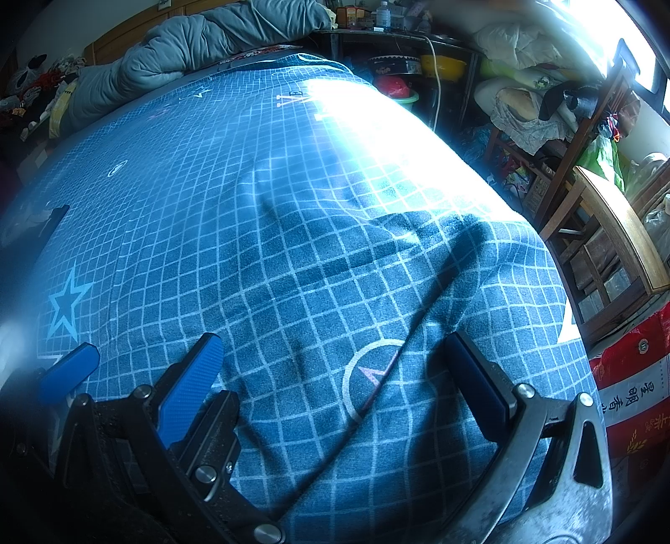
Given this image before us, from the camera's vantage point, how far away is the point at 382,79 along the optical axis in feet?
2.93

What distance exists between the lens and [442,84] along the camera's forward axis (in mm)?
922

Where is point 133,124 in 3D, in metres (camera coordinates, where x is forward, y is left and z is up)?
(0.382, 0.442, 0.331)

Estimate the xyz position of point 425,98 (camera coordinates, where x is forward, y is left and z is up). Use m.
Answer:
(0.969, -0.446, 0.822)

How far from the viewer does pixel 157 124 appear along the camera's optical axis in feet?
1.08

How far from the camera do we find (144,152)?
0.26 metres

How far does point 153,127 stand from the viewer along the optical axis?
32.7cm

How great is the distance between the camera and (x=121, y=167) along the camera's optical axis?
0.24 metres

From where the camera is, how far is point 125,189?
0.20 meters

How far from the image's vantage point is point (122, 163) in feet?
0.83

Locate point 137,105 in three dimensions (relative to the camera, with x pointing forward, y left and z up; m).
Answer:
(0.561, 0.663, 0.571)

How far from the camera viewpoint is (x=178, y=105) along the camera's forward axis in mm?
390
